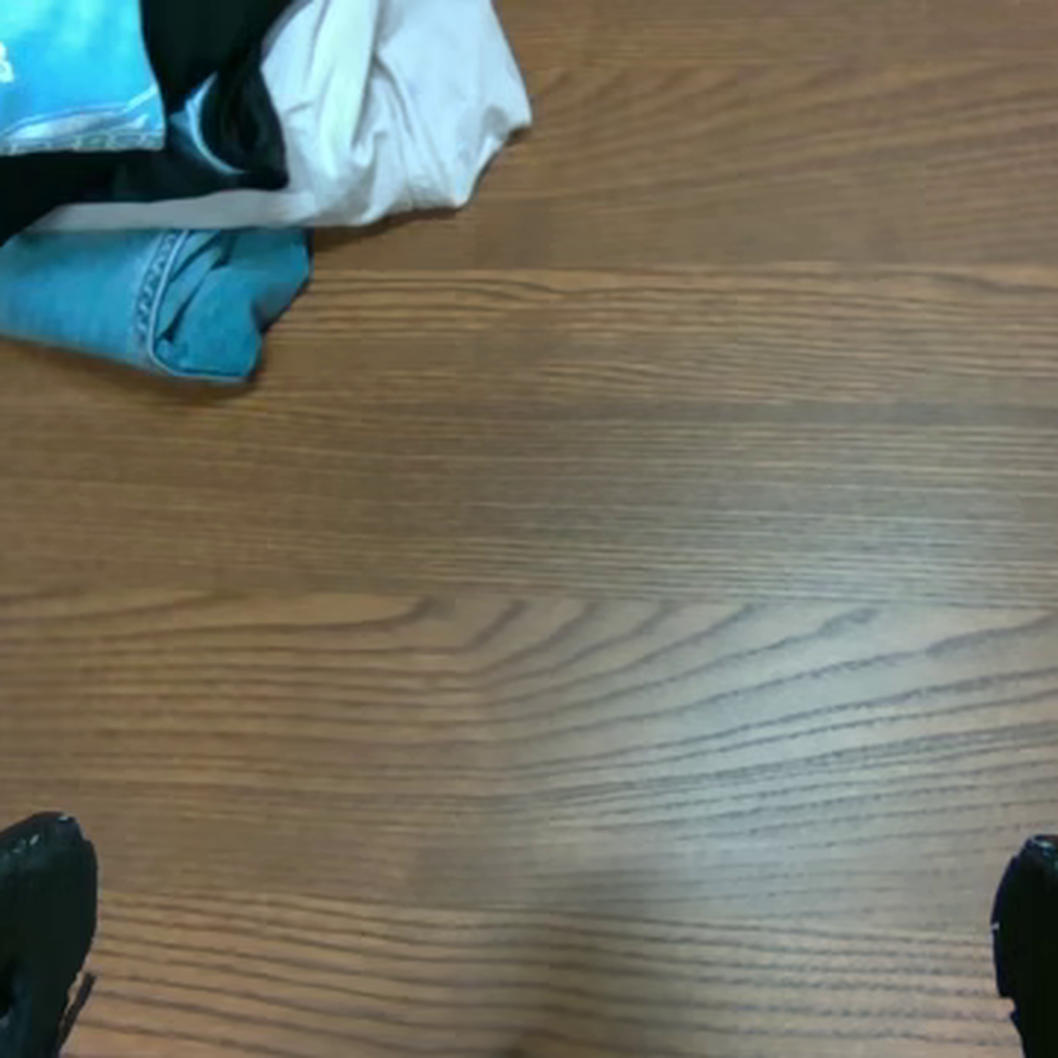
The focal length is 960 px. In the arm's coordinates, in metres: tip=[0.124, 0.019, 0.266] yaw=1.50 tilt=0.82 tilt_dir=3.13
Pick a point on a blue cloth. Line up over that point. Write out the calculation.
Blue cloth: at (154, 298)
Going straight down, the gripper lands at: (595, 884)
Gap right in the image ≈ -0.188 m
Gap up in the image ≈ 0.234 m
Image right, in the arm's axes = (cos(yaw), sin(yaw)) = (cos(1.50), sin(1.50)) = (0.071, 0.997)
Image up, in the arm's axes = (-sin(yaw), cos(yaw)) = (-0.997, 0.071)
Move = gap right × image right + gap up × image up = -0.188 × (0.071, 0.997) + 0.234 × (-0.997, 0.071) = (-0.247, -0.171) m
Goal = tip + move = (0.124, 0.019) + (-0.247, -0.171) = (-0.123, -0.152) m
Length of the move = √((-0.247)² + (-0.171)²) = 0.300 m
Lined up before the move (within 0.02 m)? 0.300 ≥ 0.02, so no
